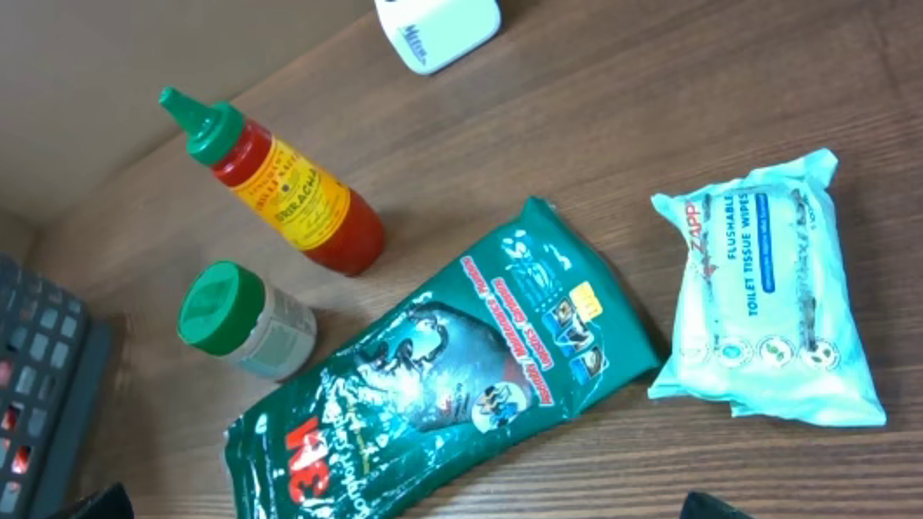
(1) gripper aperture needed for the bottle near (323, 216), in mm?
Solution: 46 mm
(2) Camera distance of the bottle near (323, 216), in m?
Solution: Depth: 0.390 m.
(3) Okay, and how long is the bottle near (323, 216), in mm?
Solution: Maybe 178 mm.
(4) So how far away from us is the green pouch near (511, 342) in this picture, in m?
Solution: 0.321 m.
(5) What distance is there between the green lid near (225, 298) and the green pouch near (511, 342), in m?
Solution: ~0.193 m
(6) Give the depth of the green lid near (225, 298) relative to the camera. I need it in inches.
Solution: About 15.0 in.
